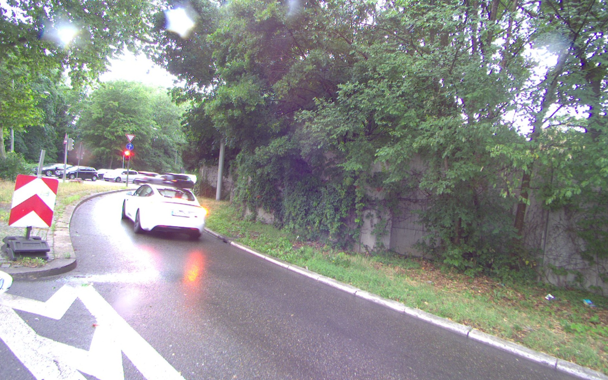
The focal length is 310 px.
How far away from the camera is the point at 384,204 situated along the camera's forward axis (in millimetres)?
9354

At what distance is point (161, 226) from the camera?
824cm

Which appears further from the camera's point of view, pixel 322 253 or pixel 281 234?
pixel 281 234

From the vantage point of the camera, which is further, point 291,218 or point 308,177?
point 291,218

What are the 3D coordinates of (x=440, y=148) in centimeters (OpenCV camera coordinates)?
(242, -87, 558)

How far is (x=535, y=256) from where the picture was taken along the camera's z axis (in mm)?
7545

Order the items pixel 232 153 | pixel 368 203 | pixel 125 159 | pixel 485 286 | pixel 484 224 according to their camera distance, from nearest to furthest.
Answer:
pixel 485 286 → pixel 484 224 → pixel 368 203 → pixel 232 153 → pixel 125 159

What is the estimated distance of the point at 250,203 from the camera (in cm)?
1404

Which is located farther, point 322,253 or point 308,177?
point 308,177

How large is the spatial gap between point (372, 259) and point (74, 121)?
69078mm

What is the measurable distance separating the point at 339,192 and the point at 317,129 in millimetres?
2545

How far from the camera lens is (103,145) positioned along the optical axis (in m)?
60.9

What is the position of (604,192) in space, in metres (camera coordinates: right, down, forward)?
(5.87, -0.12, 6.14)

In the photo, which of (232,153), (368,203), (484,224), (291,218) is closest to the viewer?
(484,224)

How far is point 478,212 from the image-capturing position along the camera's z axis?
25.8 ft

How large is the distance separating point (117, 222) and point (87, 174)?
28.7m

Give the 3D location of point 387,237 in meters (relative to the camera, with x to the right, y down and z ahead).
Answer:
(2.47, 1.13, 9.47)

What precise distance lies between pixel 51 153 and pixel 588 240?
215 feet

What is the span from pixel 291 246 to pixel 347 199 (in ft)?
6.85

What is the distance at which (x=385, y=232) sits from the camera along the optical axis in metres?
9.26

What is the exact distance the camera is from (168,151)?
220 feet

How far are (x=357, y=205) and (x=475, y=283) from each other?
11.9 ft

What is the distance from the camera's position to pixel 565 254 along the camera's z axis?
728 centimetres
